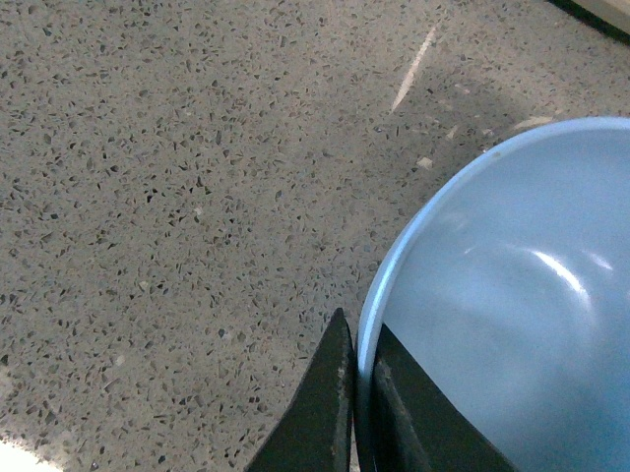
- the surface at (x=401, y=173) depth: 0.160 m
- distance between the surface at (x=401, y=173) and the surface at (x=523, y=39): 0.098 m
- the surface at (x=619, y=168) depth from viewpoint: 0.106 m
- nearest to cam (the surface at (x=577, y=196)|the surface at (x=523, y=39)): the surface at (x=577, y=196)
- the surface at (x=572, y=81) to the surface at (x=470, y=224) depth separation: 0.066 m
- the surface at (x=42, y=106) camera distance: 0.139 m
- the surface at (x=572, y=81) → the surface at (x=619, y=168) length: 0.106 m
